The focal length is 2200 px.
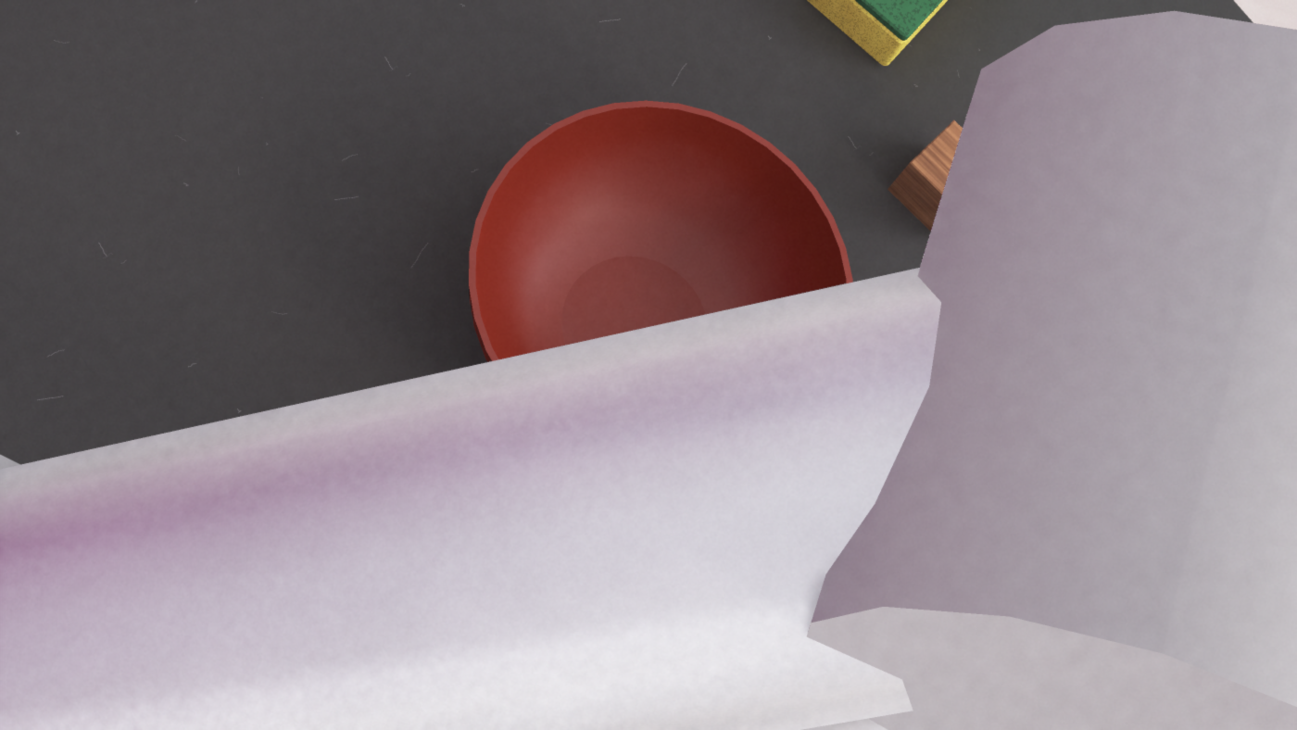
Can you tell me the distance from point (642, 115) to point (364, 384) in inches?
6.88

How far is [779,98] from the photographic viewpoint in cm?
107.9

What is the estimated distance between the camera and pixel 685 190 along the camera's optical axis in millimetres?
1028

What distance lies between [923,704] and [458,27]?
69.3 centimetres

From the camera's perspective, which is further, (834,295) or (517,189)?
(517,189)

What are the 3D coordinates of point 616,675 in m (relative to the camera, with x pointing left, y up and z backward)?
(0.006, -0.058, -0.407)

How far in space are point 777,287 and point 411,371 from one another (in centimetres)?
17.4

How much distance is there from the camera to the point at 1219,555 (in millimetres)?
351

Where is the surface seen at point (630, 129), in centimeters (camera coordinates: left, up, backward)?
(0.8, 10.8, -100.3)

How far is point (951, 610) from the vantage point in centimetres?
35.8

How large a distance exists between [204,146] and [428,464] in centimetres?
62.2

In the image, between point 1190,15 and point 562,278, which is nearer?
point 1190,15

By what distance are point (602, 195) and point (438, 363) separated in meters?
0.110

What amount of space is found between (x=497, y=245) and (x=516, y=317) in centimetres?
3.5

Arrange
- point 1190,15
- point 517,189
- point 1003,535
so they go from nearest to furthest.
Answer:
point 1003,535
point 1190,15
point 517,189

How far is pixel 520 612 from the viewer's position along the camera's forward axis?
1.329 ft

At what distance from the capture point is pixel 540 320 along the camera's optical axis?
39.70 inches

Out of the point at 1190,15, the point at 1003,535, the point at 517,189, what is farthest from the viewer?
the point at 517,189

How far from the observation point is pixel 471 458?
414 millimetres

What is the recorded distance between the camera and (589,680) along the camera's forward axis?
408 millimetres

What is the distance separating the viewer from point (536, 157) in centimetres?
98.4

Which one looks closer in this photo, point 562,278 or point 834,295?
point 834,295

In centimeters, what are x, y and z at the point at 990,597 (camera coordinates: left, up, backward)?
(-5.5, -3.7, -35.5)
